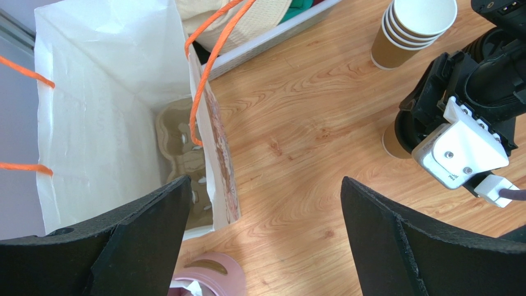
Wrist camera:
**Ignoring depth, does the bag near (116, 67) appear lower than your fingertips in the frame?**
no

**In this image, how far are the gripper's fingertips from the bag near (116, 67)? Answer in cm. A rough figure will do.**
roughly 27 centimetres

